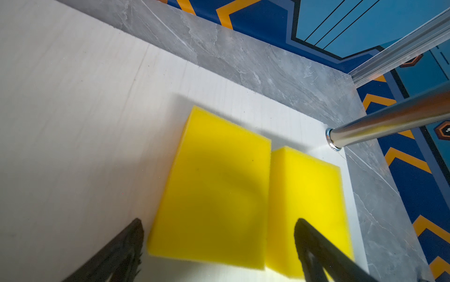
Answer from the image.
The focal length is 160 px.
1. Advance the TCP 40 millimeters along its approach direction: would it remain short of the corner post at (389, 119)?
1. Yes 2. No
1
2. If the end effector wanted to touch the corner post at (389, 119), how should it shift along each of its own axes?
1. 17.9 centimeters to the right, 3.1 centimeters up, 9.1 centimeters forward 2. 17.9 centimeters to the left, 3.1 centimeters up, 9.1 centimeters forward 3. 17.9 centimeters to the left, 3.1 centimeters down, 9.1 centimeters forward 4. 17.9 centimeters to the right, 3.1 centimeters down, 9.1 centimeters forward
1
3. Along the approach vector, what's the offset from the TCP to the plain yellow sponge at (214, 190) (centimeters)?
1.3 centimeters
